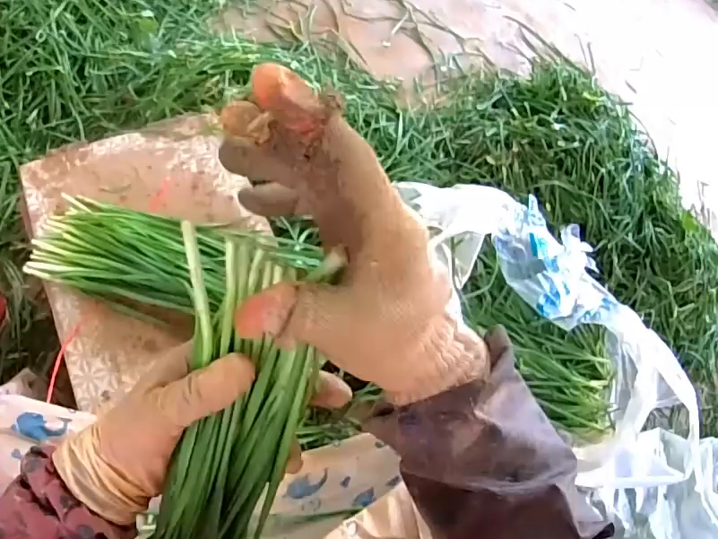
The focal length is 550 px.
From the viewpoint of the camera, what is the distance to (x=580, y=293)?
98.5 centimetres

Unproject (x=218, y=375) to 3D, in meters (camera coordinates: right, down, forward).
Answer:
(-0.067, 0.051, 0.254)

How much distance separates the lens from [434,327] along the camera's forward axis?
10.18 inches

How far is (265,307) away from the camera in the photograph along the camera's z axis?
21.3 cm

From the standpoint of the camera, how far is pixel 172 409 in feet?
0.84

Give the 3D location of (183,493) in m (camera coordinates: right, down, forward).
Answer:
(-0.095, 0.126, 0.280)

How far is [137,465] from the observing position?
0.27 meters

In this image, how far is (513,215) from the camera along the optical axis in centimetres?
102.3

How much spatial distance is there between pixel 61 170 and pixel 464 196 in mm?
700

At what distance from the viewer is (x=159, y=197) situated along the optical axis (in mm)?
744

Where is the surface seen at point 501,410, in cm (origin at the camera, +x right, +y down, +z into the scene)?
(7.5, 6.6, 26.6)

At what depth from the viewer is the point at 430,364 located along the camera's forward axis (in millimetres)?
257

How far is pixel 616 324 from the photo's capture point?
0.89m
